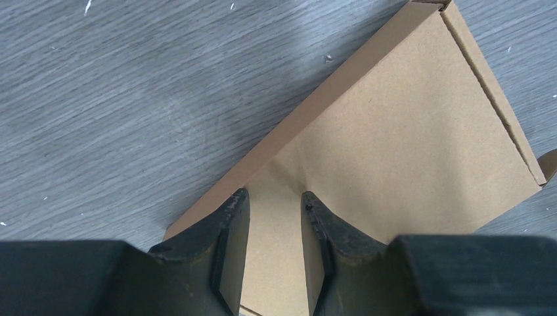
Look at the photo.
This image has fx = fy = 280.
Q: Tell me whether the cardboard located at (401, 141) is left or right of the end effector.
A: right
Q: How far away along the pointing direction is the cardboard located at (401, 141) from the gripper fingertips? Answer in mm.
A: around 19mm
